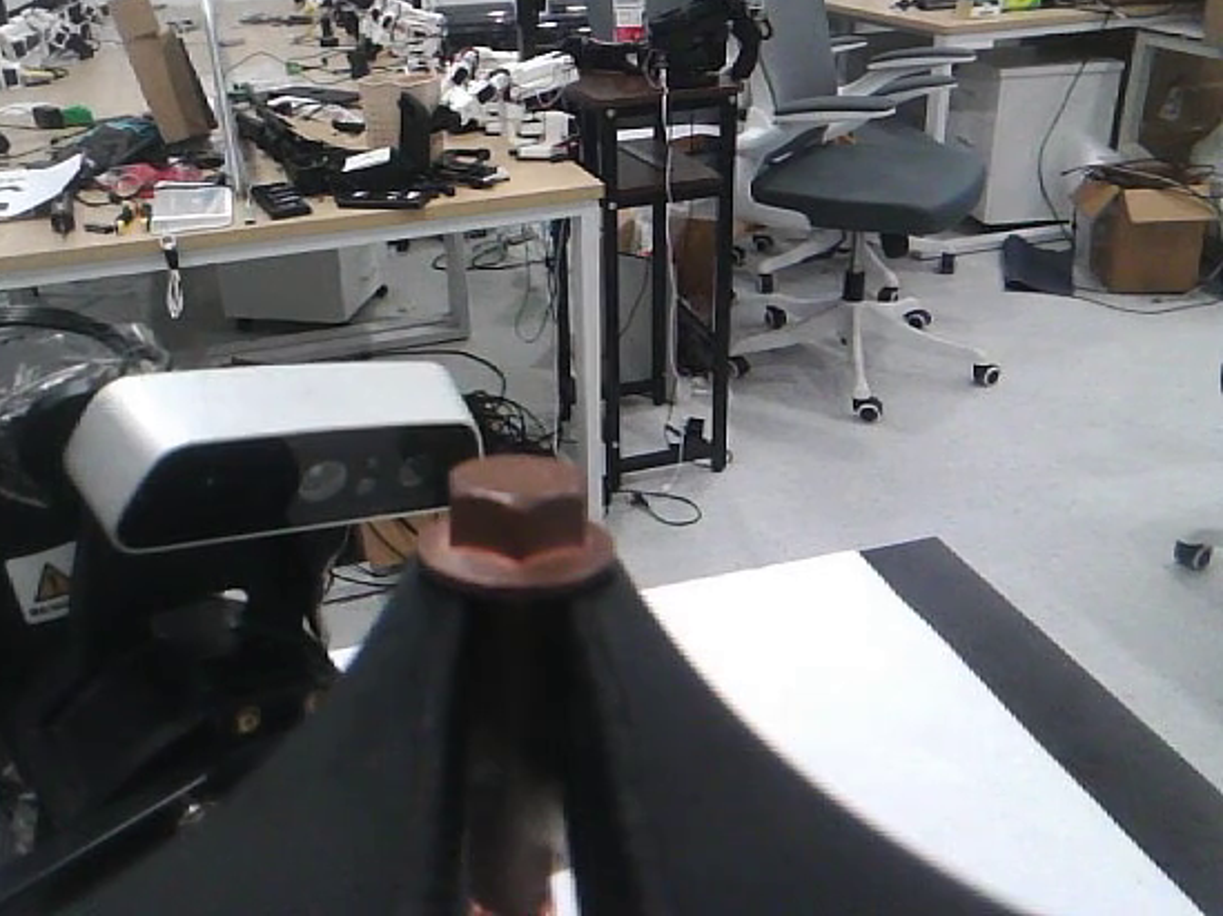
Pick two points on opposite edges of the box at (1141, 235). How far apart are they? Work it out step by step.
Physical size ≈ 28.4 cm
Opposite edges: (1135, 293), (1147, 187)
Size in the image = √((1147 - 1135)² + (293 - 187)²) = 107 px
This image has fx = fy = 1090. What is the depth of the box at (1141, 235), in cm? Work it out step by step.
Distance from the camera = focal length × physical size / size in the image = 1090 × 28.4 / 107 = 289.3 cm
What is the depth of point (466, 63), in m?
2.067
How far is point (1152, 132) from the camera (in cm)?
324.5
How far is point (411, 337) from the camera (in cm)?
296.8
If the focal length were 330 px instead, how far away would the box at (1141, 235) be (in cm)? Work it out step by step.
Distance from the camera = focal length × physical size / size in the image = 330 × 28.4 / 107 = 87.6 cm
